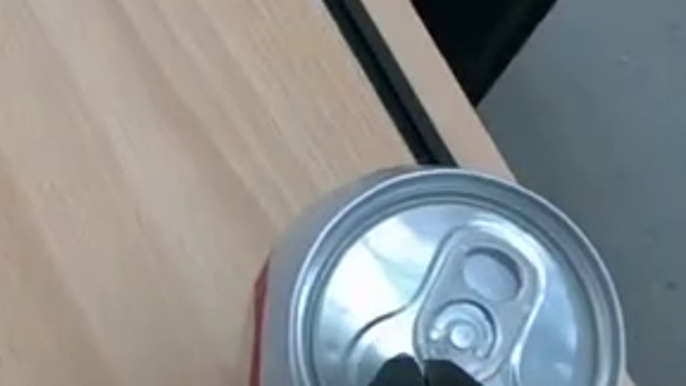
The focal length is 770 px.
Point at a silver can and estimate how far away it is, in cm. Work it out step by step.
Position in the image: (429, 265)
Edge pixels: (254, 324), (618, 306)
Apparent span = sqrt((618 - 254)^2 + (324 - 306)^2) = 364 px
True span: about 5.9 cm
Distance from the camera = focal length * true span / apparent span = 770 * 5.9 / 364 = 12.5 cm
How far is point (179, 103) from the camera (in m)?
0.245
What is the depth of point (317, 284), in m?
0.119
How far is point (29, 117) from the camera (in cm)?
23.8
